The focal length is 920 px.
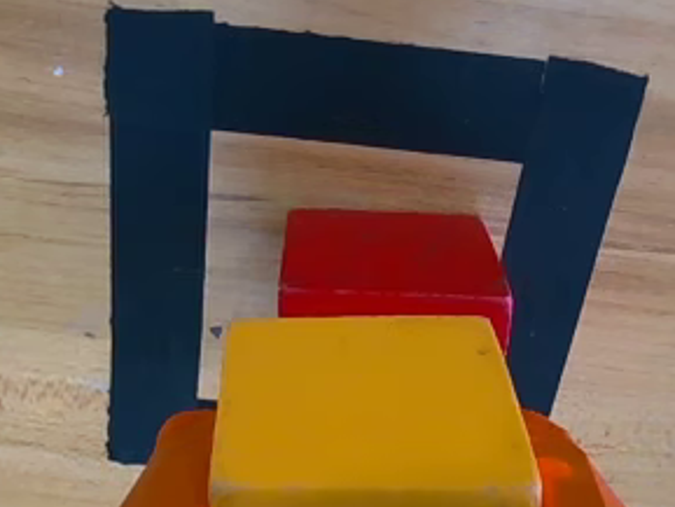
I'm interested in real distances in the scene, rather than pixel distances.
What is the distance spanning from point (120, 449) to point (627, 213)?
126 mm

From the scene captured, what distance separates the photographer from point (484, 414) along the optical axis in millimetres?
126

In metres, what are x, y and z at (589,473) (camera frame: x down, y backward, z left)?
(0.031, -0.126, -0.035)

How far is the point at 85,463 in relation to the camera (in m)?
0.216

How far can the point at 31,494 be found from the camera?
219 mm

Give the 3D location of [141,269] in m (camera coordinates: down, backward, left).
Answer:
(0.004, -0.196, 0.042)

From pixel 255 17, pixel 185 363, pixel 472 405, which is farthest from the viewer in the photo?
pixel 185 363

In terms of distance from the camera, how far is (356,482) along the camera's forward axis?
0.380 ft

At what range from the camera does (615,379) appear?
0.206 meters

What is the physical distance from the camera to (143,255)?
19.5 centimetres

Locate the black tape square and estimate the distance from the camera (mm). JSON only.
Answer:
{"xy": [155, 209], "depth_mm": 191}

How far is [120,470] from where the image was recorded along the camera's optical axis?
0.710ft

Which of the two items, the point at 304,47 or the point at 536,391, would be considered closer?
the point at 304,47

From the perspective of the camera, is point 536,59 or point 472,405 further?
point 536,59

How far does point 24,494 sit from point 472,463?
143 mm

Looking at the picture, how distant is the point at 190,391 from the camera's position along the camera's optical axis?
20.8 centimetres

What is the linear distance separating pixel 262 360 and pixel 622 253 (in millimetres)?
94

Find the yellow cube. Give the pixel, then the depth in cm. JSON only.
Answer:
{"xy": [372, 445], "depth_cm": 12.1}

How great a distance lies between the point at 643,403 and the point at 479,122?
7.7cm

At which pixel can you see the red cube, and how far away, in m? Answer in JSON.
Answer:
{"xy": [395, 260], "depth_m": 0.168}
